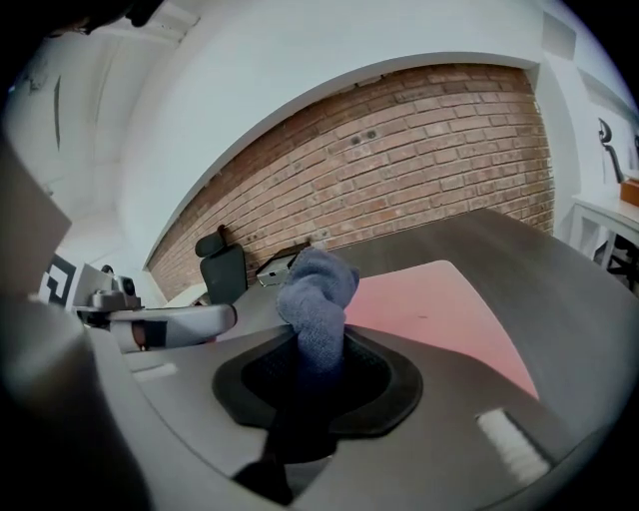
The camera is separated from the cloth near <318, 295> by 10 cm.
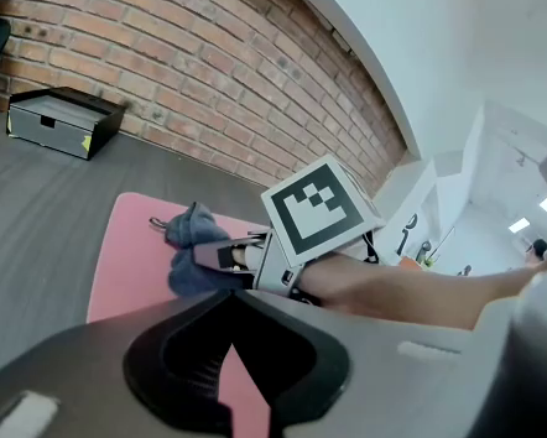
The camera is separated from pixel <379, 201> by 134 cm.
